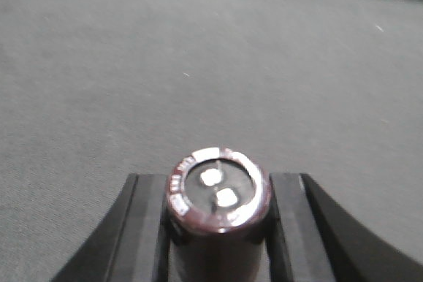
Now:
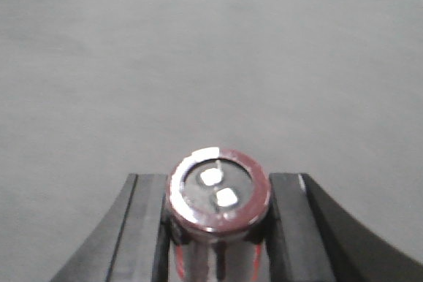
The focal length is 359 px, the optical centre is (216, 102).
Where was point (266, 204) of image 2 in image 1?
moved
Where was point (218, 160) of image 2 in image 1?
moved
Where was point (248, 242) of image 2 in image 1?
on the gripper
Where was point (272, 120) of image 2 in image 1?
[61, 148]
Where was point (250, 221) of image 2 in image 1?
moved
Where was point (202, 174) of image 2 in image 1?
moved
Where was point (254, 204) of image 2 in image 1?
moved
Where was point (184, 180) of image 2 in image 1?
moved
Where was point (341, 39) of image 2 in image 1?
[176, 40]
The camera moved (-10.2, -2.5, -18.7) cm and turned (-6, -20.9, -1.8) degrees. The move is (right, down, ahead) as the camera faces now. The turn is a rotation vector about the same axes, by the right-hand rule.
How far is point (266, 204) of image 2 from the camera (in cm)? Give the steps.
Same point in image 1: it moved, so can't triangulate
Depth ~ 9.4 cm
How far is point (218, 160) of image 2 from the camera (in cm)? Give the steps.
Same point in image 1: it moved, so can't triangulate
Depth ~ 10.6 cm
